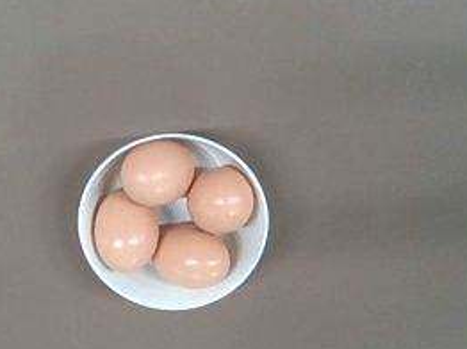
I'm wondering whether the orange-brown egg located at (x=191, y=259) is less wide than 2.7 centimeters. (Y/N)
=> N
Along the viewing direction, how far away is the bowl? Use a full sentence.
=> The distance between the camera and the bowl comes out to 45.8 centimeters.
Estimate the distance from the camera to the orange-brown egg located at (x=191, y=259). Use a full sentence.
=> The camera is separated from the orange-brown egg located at (x=191, y=259) by 43.9 centimeters.
